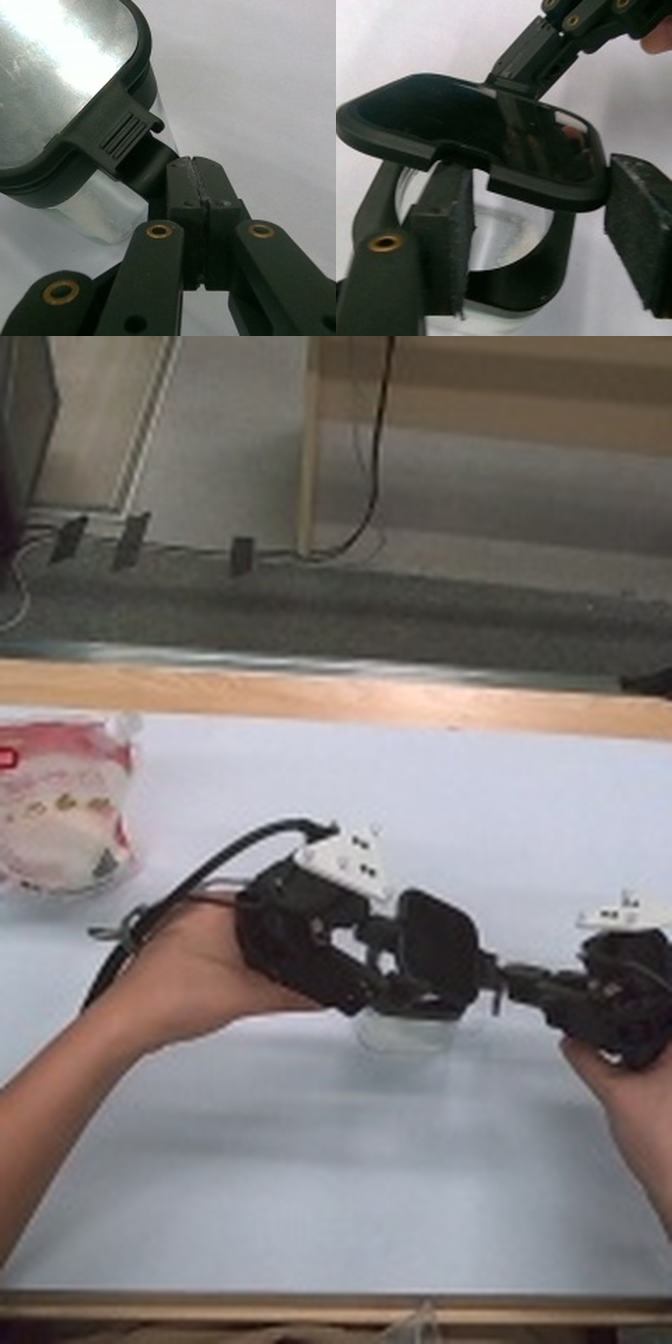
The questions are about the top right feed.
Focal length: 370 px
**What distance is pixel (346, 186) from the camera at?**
It's roughly 21.6 cm from the lens.

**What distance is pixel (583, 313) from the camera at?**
It's roughly 19.3 cm from the lens.

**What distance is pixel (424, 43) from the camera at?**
It's roughly 28.1 cm from the lens.

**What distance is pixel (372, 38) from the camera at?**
It's roughly 27.9 cm from the lens.

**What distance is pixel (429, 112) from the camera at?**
It's roughly 11.3 cm from the lens.

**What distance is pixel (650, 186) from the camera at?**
It's roughly 8.4 cm from the lens.

